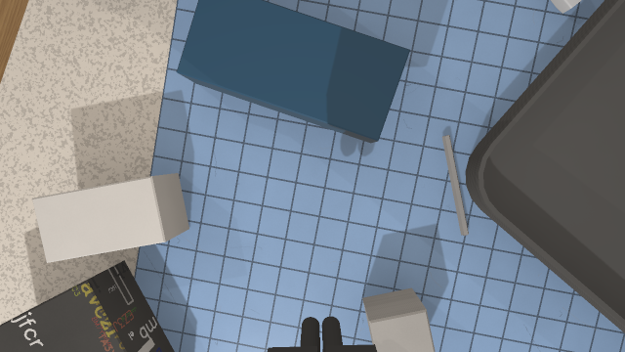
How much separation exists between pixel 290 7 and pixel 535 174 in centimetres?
18.8

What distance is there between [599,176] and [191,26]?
0.262m

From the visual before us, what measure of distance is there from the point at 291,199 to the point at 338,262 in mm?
52

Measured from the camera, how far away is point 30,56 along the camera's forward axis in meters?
0.225

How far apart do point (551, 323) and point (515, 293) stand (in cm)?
3.1

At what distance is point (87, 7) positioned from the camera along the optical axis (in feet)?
0.728

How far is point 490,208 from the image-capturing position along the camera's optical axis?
0.666 feet

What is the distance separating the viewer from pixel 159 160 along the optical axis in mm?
225

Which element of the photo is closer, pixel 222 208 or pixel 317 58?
pixel 317 58

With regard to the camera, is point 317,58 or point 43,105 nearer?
point 317,58

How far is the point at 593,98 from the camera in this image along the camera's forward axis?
0.213 metres

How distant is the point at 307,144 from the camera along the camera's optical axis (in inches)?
8.74

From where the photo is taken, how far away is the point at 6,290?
235 mm

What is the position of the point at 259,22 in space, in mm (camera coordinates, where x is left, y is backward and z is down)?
(29, -187, -84)

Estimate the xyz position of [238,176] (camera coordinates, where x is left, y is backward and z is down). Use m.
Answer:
(0.048, -0.225, 0.000)

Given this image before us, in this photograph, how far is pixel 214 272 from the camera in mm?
229
